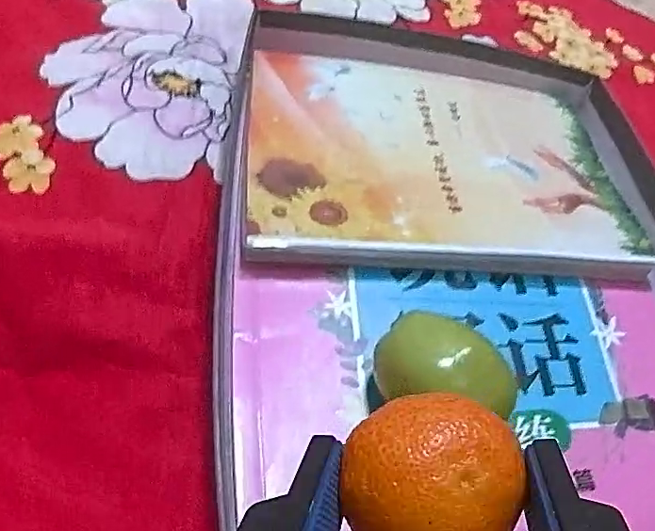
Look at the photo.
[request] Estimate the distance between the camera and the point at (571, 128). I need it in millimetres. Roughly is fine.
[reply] 329
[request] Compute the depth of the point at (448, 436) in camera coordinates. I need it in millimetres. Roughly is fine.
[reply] 105
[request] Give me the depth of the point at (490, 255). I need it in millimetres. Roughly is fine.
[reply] 244
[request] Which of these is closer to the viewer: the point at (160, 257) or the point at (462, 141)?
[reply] point at (160, 257)
